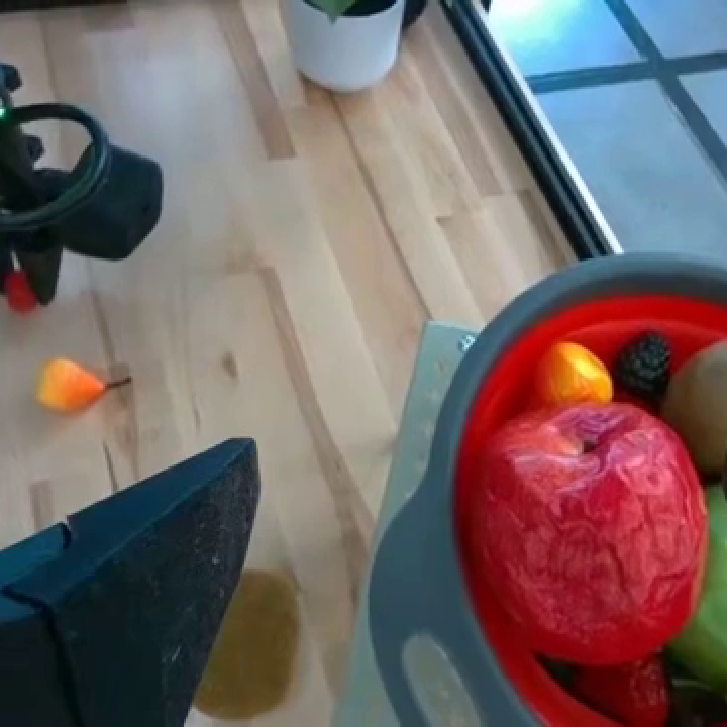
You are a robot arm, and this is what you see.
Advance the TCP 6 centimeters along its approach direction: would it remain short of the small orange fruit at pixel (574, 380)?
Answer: yes
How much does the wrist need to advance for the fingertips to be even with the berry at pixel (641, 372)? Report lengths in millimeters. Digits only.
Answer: 145
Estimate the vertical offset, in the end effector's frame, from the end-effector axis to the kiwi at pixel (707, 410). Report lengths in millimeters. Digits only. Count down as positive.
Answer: +45
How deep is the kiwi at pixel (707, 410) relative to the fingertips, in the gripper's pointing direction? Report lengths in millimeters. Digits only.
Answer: 119
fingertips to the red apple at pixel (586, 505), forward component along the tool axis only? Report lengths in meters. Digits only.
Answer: 0.058
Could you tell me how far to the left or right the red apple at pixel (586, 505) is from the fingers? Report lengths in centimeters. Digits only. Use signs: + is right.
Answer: +2.7
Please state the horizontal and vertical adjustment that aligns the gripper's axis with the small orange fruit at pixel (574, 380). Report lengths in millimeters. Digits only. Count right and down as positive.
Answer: +35, +35
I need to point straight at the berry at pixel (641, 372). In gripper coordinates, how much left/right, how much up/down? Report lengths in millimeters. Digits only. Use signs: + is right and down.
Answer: +65, +41
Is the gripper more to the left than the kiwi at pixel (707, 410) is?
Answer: yes
